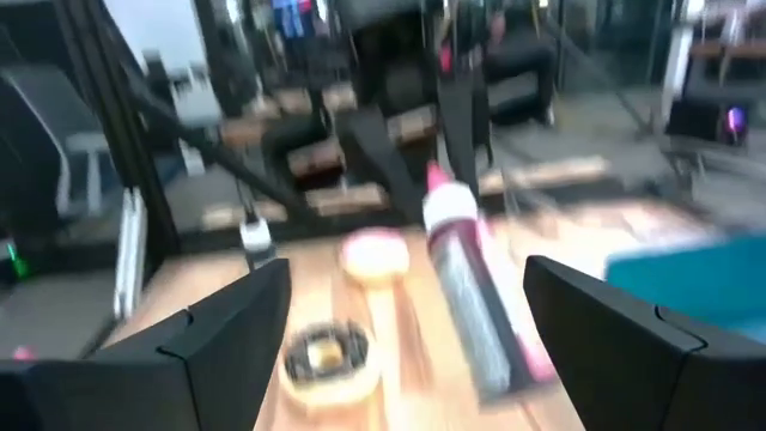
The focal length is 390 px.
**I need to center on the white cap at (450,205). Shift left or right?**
right

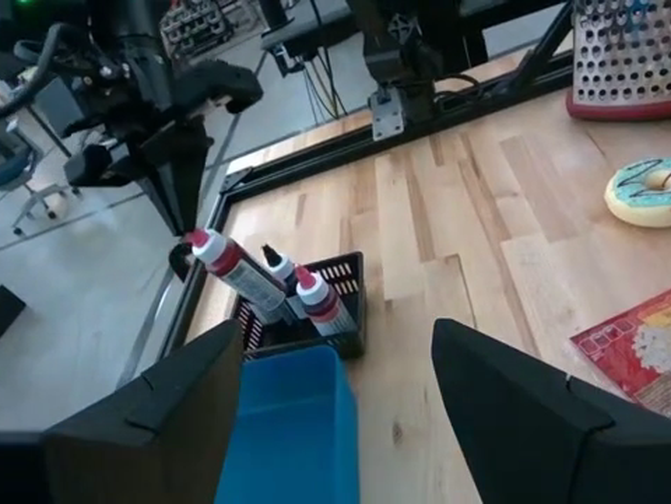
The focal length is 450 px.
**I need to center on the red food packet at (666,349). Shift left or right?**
right

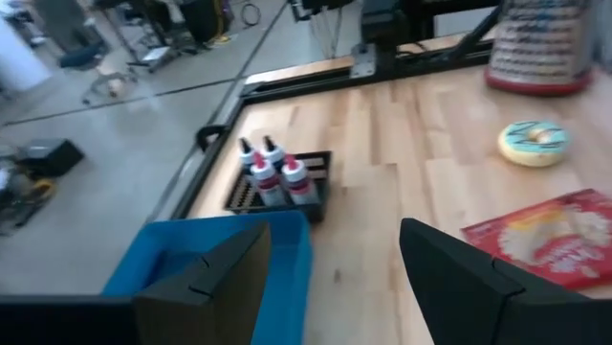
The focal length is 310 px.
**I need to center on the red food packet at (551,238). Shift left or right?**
right

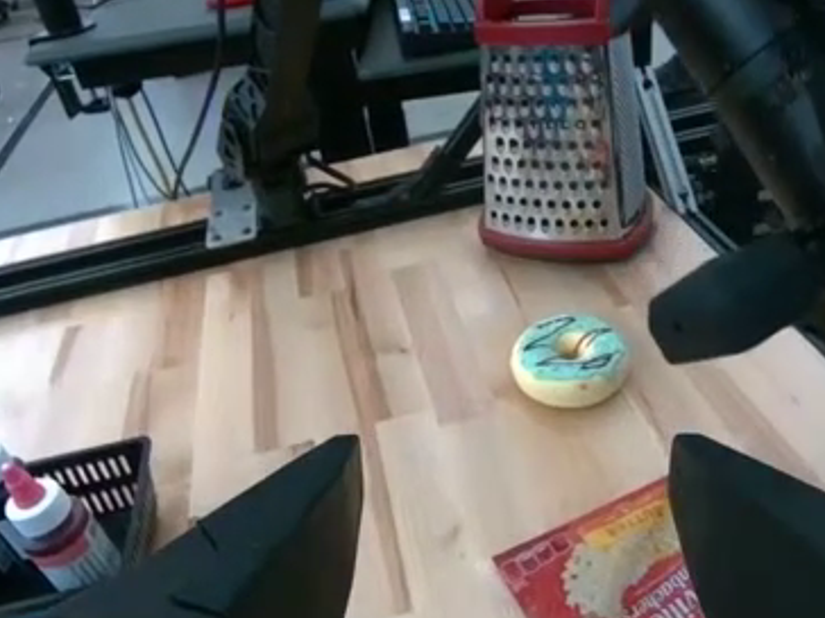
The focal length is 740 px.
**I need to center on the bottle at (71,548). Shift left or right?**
left

